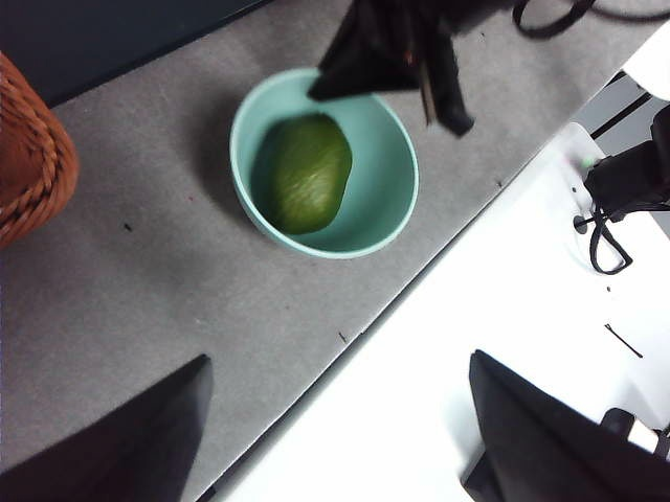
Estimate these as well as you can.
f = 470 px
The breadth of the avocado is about 2.1 in.
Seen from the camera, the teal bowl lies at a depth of 12.8 in.
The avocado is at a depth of 11.7 in.
